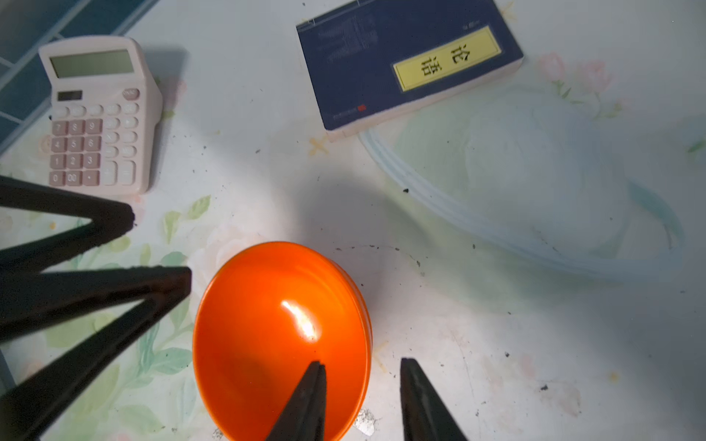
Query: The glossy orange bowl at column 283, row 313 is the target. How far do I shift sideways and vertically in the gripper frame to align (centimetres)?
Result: left 5.6 centimetres, down 4.6 centimetres
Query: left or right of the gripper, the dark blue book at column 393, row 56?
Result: right
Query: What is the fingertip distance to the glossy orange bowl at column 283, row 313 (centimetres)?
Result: 10.3 centimetres
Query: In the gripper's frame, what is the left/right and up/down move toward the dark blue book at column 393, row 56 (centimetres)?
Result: right 3.2 centimetres, up 11.7 centimetres
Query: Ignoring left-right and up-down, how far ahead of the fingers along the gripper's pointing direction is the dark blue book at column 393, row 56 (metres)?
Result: 0.217 metres
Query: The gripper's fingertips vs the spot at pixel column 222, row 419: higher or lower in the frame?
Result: higher
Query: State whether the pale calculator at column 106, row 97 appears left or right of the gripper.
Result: left
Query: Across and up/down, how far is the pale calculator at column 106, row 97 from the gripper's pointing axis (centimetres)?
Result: left 26.1 centimetres, up 8.5 centimetres
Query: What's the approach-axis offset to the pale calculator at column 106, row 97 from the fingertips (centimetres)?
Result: 21.9 centimetres
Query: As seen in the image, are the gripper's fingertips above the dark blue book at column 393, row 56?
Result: no
